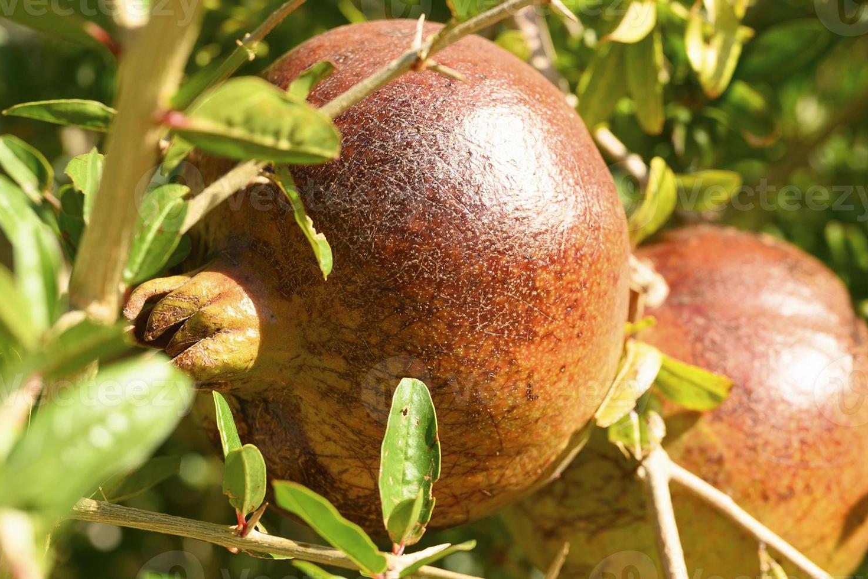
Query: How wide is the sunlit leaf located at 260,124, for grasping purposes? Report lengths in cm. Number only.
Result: 1.2
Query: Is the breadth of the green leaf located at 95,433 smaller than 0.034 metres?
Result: yes
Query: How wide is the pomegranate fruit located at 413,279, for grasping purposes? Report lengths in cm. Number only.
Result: 9.1
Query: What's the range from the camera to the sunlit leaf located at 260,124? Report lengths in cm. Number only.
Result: 21.9
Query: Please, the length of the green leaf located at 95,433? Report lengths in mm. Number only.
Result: 30
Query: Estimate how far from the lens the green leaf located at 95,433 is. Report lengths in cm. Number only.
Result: 20.0
